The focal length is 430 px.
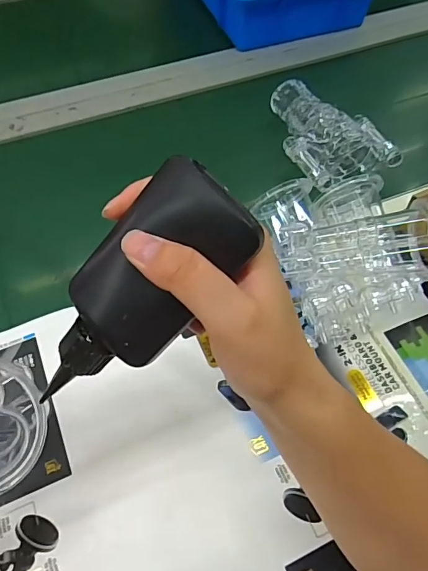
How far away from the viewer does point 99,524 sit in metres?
0.364

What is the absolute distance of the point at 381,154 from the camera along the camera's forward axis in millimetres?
558

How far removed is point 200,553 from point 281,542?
0.069 metres

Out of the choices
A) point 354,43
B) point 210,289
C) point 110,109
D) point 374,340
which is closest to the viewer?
point 210,289

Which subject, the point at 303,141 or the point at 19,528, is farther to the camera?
the point at 303,141

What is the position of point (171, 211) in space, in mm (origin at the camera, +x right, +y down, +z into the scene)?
(-18, -32, 188)

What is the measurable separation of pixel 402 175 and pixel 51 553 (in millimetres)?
903

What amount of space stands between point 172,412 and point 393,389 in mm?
221

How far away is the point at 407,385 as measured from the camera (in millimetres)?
435

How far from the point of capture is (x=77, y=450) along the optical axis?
1.284 feet

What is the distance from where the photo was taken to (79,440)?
395 millimetres

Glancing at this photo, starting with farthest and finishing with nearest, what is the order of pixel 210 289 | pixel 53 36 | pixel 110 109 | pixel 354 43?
pixel 53 36
pixel 354 43
pixel 110 109
pixel 210 289

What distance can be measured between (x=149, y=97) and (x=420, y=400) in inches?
21.89

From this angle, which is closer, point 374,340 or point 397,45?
point 374,340

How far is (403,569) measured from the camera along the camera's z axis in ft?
0.946

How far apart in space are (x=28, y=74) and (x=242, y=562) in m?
1.027

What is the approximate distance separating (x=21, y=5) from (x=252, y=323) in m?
0.999

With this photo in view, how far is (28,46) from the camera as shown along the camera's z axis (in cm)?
93.0

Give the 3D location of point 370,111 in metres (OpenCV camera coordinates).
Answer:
(0.314, -0.350, 0.875)

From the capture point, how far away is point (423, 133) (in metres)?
0.871

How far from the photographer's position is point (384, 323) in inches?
18.27

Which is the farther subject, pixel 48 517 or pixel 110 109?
pixel 110 109

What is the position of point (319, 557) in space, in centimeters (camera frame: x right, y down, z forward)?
(8.6, 22.2, 35.6)
